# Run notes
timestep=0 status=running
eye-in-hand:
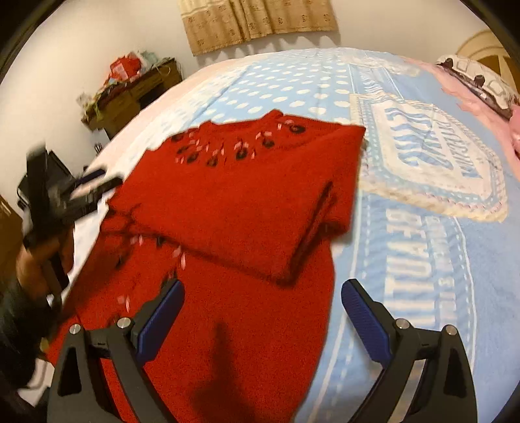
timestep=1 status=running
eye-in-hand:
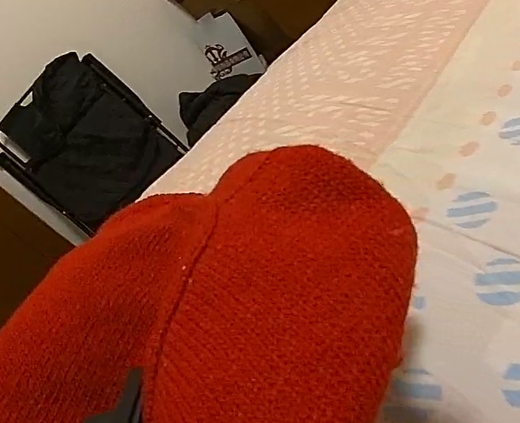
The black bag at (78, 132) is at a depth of 1610 millimetres.
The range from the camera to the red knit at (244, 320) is 88 millimetres.
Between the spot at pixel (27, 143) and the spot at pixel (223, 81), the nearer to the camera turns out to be the spot at pixel (27, 143).
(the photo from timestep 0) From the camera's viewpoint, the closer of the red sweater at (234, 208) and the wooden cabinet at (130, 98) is the red sweater.
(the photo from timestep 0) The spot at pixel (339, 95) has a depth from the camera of 320 millimetres.
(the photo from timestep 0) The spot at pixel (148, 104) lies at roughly 1628 millimetres from the camera.
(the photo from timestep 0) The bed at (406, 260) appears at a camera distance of 134 millimetres.
